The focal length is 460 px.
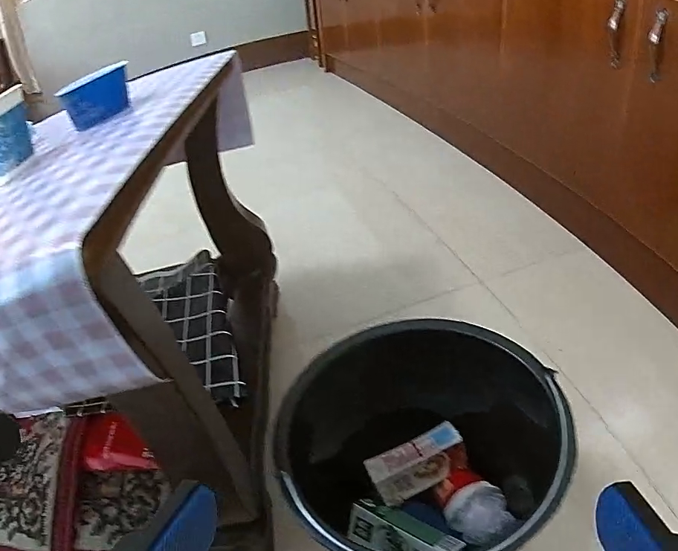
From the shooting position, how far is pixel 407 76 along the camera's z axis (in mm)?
1448

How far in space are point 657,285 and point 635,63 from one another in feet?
1.329

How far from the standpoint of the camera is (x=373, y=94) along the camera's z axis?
5.926 feet

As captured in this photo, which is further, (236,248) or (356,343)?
(236,248)

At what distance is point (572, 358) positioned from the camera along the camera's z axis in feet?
2.150

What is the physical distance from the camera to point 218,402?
0.563 meters

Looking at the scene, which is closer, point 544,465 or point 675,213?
point 544,465

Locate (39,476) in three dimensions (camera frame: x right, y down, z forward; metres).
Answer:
(-0.426, 0.246, 0.485)

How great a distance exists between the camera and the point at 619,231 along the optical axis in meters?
0.757

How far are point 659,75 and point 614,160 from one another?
0.203 m

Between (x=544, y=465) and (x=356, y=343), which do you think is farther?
(x=356, y=343)

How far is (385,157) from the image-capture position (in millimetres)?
1311

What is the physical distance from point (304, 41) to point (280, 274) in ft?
7.437

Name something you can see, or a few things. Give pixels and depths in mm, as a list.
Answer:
- green-and-white carton (395, 532): 425 mm
- wooden sideboard (659, 86): 555 mm
- patterned rug (27, 495): 468 mm
- tiled floor (400, 227): 999 mm
- black checked cushion (192, 316): 671 mm
- red-and-white carton (415, 461): 458 mm

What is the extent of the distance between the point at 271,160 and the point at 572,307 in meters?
1.003

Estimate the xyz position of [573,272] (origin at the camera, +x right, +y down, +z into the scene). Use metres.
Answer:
(0.456, -0.018, 0.815)

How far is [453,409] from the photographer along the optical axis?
0.478 metres

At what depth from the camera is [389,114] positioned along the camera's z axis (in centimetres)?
161.2
